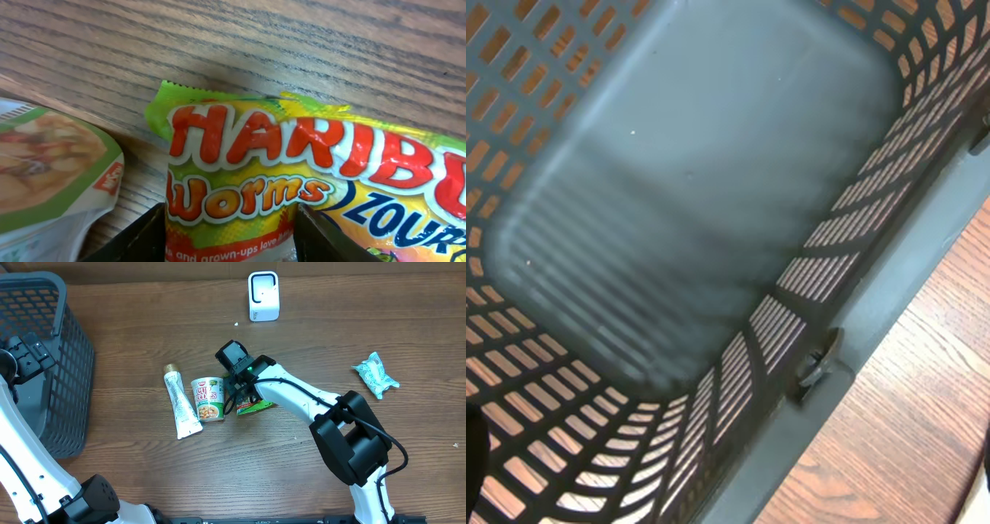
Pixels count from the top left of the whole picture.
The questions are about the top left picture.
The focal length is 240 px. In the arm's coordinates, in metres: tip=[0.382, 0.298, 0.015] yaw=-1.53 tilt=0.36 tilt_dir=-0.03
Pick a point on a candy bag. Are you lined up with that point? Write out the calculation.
Candy bag: pixel (291, 167)
Where the gripper would land: (230, 216)
Offset right in the picture ≈ 0.021 m
Offset up in the picture ≈ 0.022 m
Picture right, in the arm's axes = (cos(yaw), sin(yaw)) = (cos(-1.53), sin(-1.53)) = (0.041, -0.999)
Picture up, in the arm's axes = (-sin(yaw), cos(yaw)) = (0.999, 0.041)
Move = offset right * picture right + offset up * picture up = 0.021 * (0.041, -0.999) + 0.022 * (0.999, 0.041) = (0.023, -0.020) m
Goal = tip + move = (0.382, 0.298) + (0.023, -0.020) = (0.405, 0.278) m
Distance to move = sqrt(0.023^2 + (-0.020)^2) = 0.030 m
Lined up (within 0.02 m)? 0.030 >= 0.02, so no
